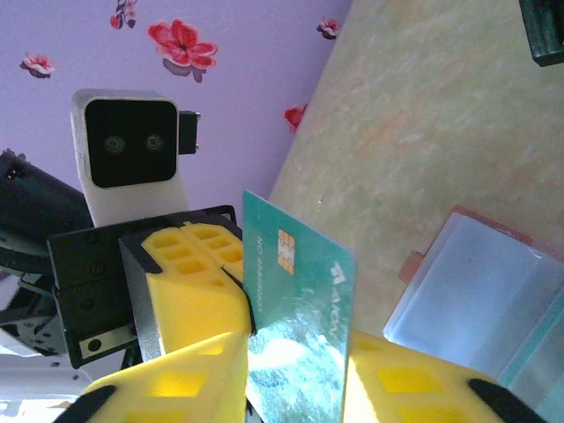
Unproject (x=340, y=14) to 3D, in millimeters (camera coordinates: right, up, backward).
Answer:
(107, 376, -647)

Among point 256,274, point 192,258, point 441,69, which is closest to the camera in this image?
point 256,274

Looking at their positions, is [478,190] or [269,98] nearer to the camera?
[478,190]

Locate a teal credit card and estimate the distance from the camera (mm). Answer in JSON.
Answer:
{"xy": [295, 273], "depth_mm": 88}

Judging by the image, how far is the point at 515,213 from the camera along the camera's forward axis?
0.196m

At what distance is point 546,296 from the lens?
0.518 feet

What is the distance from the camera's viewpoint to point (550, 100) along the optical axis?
7.84 inches

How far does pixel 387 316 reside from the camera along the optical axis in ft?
0.851

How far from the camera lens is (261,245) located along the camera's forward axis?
10.2cm

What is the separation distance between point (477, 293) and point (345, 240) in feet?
0.547

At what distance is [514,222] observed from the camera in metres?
0.194

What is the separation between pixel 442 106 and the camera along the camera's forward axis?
0.280m

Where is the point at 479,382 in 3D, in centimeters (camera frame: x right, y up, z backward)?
(3.6, -3.1, -6.2)

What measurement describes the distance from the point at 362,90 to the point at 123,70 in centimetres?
41.5

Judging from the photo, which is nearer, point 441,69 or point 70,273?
point 70,273

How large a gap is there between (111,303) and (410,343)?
0.174 m

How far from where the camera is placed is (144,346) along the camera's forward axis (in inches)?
5.84
